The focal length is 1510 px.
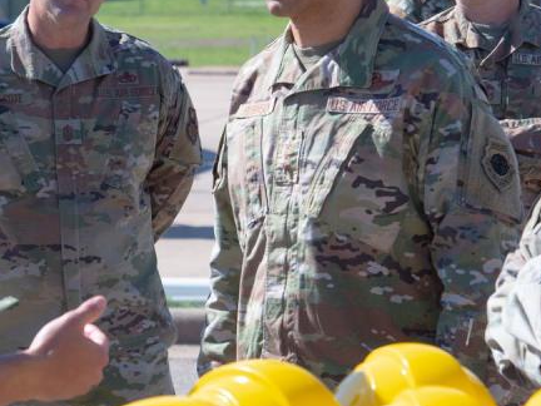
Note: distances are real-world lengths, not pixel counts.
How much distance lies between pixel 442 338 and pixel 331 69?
2.53 feet

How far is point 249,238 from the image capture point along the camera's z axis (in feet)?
13.5

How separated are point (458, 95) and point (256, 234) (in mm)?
659

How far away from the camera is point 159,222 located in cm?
541

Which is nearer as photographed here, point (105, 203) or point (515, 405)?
point (515, 405)

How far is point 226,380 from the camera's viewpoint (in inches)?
96.2

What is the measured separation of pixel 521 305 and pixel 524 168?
3.13 meters

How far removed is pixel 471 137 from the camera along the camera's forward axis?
392cm

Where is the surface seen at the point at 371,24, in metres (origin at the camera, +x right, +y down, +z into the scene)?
(0.27, -0.48, 4.05)

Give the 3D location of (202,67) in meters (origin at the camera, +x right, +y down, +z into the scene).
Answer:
(-1.16, -2.31, 25.68)

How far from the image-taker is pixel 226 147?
4.32m

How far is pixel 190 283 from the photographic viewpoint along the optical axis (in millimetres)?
8985

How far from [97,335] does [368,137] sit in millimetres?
1506

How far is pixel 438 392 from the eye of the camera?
2333 mm

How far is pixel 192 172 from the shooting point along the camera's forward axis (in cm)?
539

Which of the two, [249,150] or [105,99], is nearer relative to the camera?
[249,150]

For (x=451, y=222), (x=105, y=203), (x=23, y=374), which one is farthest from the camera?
(x=105, y=203)

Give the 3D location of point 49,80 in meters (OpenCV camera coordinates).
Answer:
(-0.73, -0.40, 4.97)

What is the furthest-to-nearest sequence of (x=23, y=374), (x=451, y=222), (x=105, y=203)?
(x=105, y=203) → (x=451, y=222) → (x=23, y=374)

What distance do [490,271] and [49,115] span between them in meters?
1.79

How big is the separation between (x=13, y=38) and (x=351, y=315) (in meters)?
1.76

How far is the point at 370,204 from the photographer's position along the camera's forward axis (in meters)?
3.93

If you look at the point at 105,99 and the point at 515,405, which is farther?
the point at 105,99
